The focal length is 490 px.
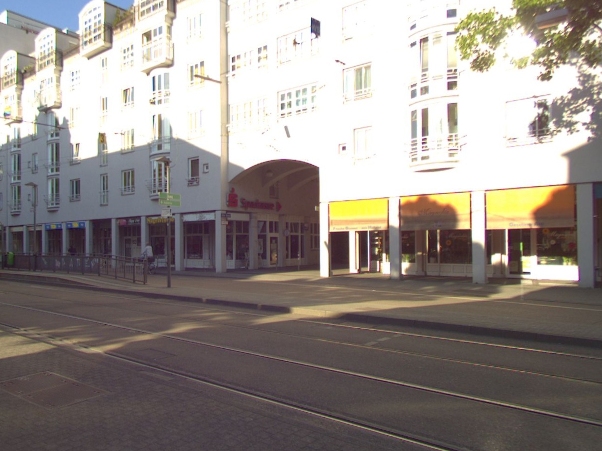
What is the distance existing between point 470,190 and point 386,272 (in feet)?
21.5

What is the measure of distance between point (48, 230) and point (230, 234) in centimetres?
1742

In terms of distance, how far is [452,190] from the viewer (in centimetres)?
2017

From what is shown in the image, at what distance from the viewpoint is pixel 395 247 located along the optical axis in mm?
21381

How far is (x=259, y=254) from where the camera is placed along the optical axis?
31.1m

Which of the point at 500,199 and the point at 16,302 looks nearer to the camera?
the point at 16,302

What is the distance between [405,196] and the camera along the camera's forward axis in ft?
70.5

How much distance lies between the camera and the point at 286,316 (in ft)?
35.7

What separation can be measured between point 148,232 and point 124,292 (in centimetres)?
1619

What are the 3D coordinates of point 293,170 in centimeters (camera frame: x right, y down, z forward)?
(-52, -311, 2897)

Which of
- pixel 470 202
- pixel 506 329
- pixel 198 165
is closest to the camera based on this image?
pixel 506 329

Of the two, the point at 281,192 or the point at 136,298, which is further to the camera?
the point at 281,192

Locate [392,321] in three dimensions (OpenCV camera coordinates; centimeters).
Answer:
(175, 181, 988)

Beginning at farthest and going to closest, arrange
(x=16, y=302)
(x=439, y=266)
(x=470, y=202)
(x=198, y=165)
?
(x=198, y=165), (x=439, y=266), (x=470, y=202), (x=16, y=302)

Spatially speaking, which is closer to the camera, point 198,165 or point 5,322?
point 5,322

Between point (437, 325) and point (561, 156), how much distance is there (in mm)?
11625

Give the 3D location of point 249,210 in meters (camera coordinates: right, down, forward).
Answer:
(-3.10, -0.87, 29.10)

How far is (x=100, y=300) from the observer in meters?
13.8

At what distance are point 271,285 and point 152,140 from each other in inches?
593

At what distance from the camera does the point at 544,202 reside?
18.5 m

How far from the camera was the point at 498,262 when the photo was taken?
21965mm

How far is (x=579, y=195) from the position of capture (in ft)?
58.8

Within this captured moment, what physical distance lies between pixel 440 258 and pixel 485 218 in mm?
4318
